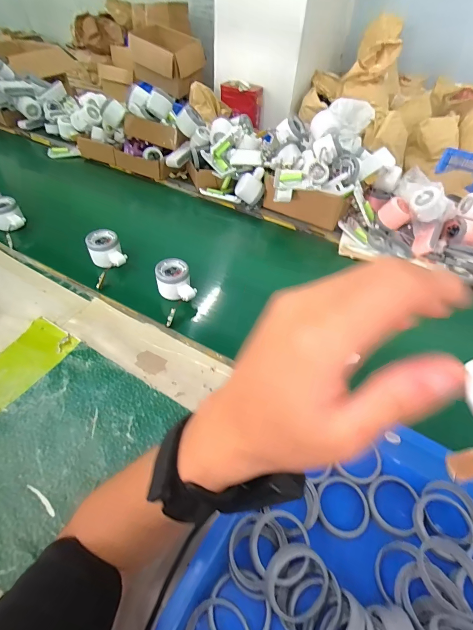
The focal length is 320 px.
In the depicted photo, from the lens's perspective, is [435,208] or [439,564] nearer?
[439,564]

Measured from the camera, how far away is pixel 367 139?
7.374 ft

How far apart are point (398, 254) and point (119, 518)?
68.0 cm

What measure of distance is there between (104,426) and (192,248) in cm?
87.9

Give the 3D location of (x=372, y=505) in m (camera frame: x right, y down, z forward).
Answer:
(0.150, 0.212, 0.353)

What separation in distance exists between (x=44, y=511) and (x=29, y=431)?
102 millimetres

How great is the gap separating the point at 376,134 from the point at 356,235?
197.6 cm

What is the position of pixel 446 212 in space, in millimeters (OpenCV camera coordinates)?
(427, -209, 648)

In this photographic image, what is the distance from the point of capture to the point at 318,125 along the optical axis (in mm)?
730

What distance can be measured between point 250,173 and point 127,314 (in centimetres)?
46.9

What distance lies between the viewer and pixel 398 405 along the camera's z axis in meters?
0.117

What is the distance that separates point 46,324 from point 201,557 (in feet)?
1.327

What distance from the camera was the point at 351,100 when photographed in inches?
87.83

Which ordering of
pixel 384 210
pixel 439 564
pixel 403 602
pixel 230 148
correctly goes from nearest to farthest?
pixel 403 602 → pixel 439 564 → pixel 384 210 → pixel 230 148

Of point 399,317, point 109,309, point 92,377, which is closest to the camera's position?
point 399,317

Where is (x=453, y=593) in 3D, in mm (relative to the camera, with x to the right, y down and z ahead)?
(197, 253, 290)

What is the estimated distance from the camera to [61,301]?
0.544 meters

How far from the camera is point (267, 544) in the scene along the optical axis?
331 millimetres

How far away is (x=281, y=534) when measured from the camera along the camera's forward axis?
324 mm

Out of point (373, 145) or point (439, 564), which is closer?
point (439, 564)

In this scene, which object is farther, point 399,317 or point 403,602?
point 403,602

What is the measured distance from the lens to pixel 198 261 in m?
1.222

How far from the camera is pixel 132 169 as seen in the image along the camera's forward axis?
0.898 meters
